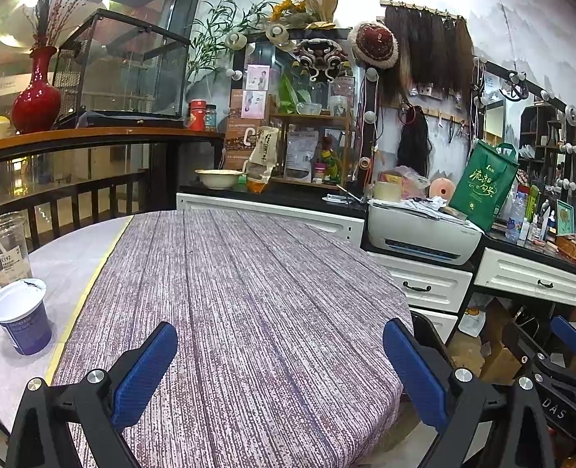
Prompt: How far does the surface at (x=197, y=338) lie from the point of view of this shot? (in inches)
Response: 9.8

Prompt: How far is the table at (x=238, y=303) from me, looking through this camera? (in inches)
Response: 12.8

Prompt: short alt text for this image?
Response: Gripper view of a cluttered salon-like room

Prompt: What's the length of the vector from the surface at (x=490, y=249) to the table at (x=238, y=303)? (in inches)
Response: 34.7

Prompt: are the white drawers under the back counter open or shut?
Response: The white drawers are shut.

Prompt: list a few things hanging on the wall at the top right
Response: dark hair-like bundles, a round brown-rimmed item

